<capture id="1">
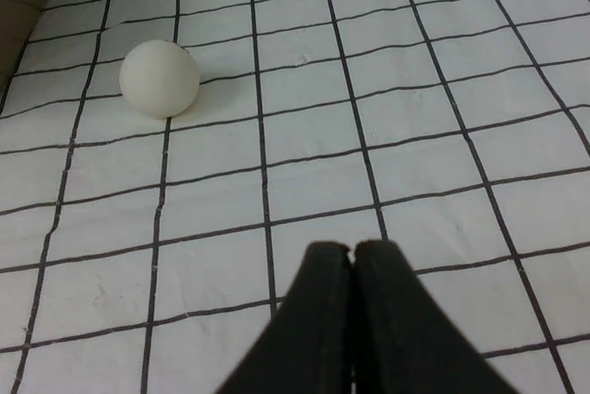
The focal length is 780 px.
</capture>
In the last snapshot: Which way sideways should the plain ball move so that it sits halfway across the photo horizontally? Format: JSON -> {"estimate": "right"}
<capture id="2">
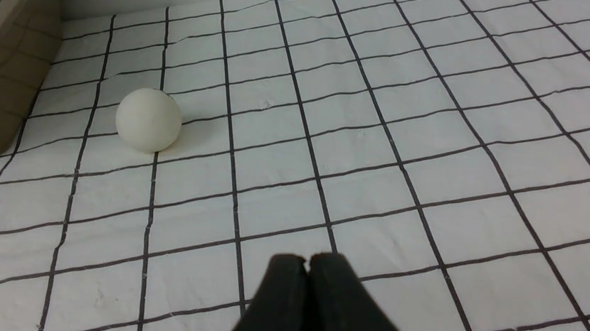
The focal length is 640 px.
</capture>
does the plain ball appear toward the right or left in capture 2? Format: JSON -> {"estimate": "left"}
